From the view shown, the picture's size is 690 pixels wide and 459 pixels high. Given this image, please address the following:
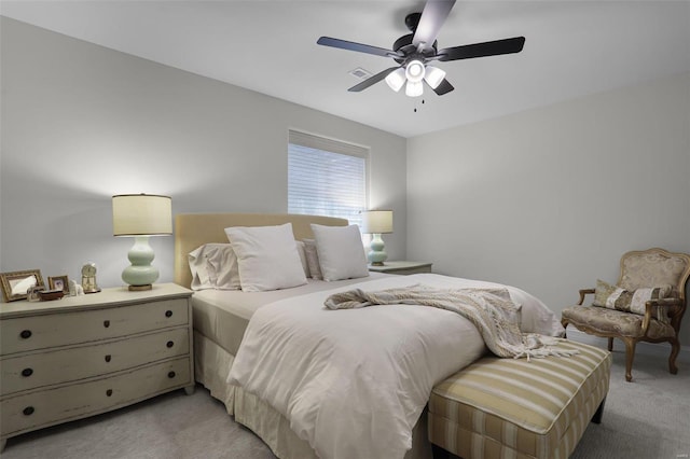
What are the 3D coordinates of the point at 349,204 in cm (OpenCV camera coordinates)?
(6, -33, 442)

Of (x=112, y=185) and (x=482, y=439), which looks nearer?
(x=482, y=439)

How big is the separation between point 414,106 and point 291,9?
6.55 feet

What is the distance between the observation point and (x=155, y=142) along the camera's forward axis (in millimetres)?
2797

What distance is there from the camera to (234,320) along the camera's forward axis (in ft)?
6.81

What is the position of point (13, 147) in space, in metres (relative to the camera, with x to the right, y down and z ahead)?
(-2.15, -0.53, 2.23)

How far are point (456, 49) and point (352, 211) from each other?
2.61 meters

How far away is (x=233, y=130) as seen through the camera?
326 centimetres

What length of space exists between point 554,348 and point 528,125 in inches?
116

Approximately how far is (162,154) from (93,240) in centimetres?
84

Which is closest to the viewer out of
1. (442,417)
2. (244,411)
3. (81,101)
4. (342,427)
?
(342,427)

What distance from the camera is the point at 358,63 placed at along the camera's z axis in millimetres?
2818

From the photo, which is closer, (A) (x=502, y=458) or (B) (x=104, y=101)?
(A) (x=502, y=458)

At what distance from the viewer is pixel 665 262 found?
118 inches

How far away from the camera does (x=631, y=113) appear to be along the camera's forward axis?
3.30 meters

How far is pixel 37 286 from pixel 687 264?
191 inches

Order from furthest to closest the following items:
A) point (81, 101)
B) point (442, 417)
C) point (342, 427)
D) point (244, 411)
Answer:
point (81, 101) > point (244, 411) > point (442, 417) > point (342, 427)

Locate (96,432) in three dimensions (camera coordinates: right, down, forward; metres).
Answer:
(-1.40, 1.15, 1.94)

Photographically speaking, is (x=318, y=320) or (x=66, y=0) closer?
(x=318, y=320)

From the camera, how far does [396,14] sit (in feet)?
7.14

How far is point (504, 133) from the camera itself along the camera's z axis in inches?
162

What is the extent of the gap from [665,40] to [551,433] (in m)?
2.95

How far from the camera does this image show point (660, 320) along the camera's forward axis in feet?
8.82
